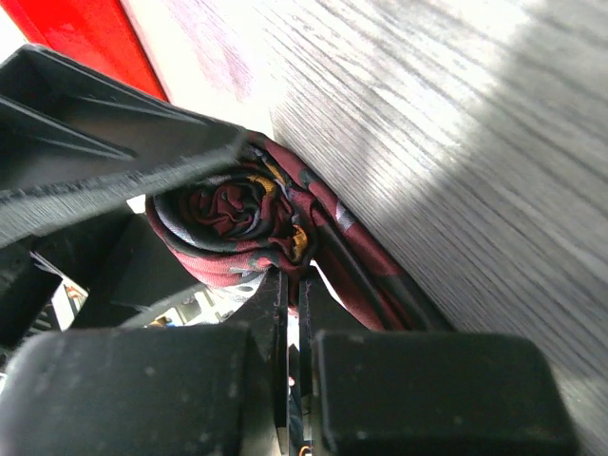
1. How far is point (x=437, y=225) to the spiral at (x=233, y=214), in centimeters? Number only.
8.1
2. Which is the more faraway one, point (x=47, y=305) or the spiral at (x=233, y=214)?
point (x=47, y=305)
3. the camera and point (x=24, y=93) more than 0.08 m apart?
Yep
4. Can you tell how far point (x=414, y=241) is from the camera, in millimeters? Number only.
89
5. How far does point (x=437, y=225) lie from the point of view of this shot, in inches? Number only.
3.0
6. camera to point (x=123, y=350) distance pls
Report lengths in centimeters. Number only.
3.3
